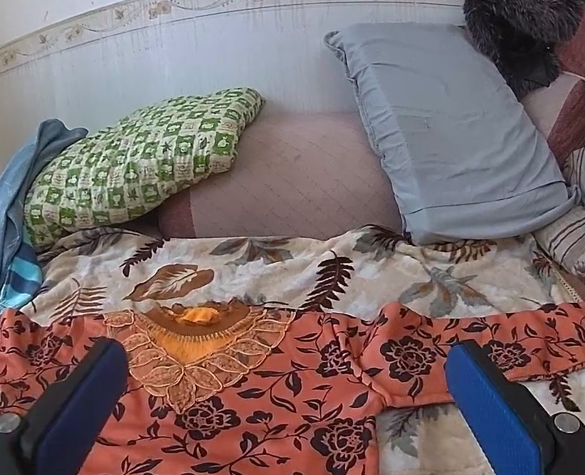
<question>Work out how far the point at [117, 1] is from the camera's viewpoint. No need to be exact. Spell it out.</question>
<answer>eighty-eight centimetres</answer>
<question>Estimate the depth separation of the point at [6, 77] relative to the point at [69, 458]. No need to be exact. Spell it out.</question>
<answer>ninety-one centimetres</answer>
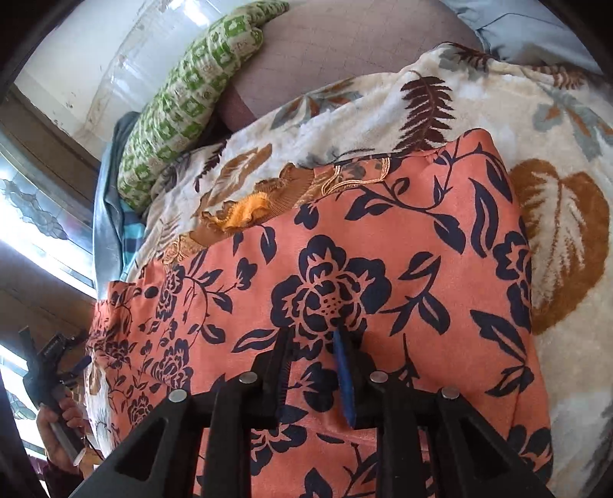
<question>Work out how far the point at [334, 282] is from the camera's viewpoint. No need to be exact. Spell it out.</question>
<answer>fourteen centimetres</answer>
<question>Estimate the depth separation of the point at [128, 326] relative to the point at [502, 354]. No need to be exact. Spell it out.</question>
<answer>seventeen centimetres</answer>
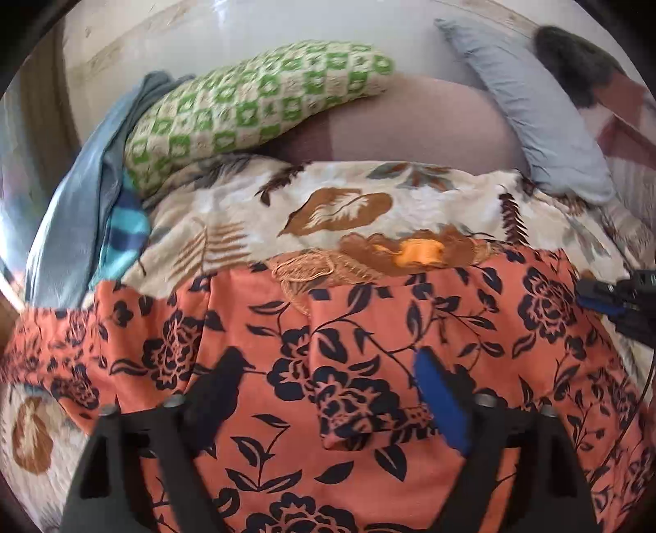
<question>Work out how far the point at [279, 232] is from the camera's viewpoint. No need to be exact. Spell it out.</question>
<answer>thirty centimetres</answer>
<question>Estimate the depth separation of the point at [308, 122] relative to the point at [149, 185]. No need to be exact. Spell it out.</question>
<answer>seven centimetres</answer>
